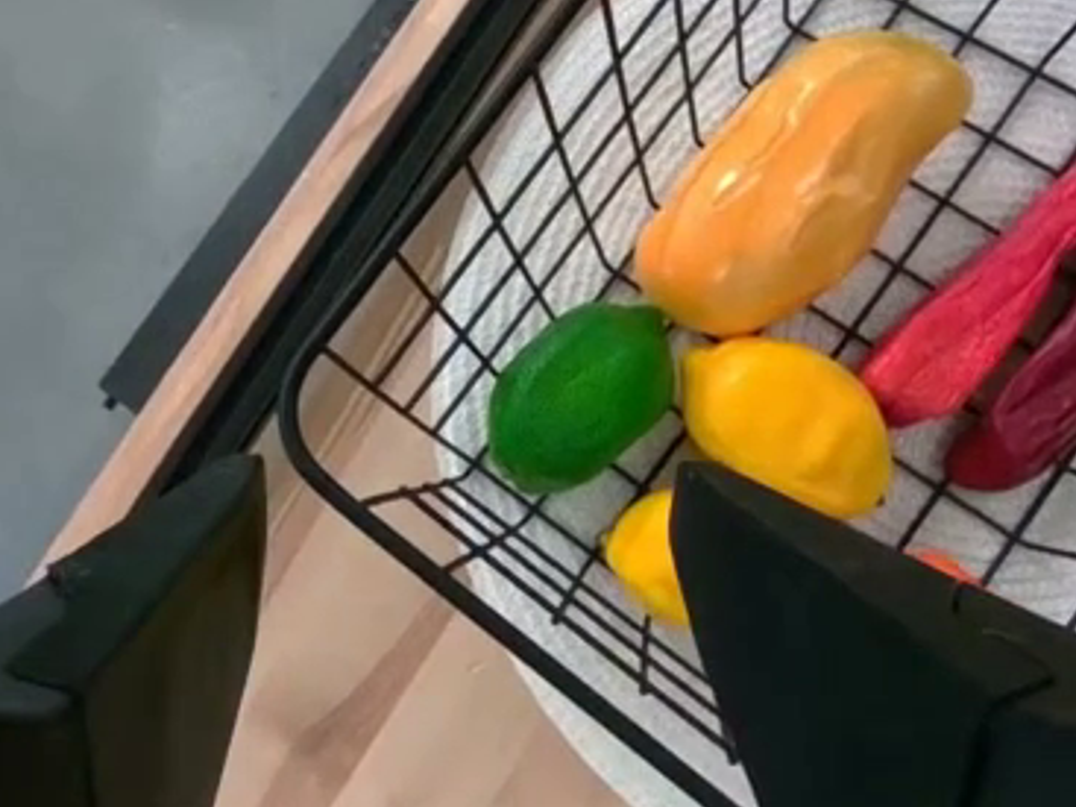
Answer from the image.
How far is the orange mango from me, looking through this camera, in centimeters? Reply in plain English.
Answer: Its depth is about 28.4 cm.
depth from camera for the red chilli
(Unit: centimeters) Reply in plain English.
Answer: The camera is 29.6 cm from the red chilli.
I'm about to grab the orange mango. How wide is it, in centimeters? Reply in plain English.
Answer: The orange mango: about 5.9 cm.
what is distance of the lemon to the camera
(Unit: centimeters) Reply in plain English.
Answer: The camera is 28.2 cm from the lemon.
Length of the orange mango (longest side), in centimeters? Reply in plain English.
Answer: It's about 11.4 cm long.
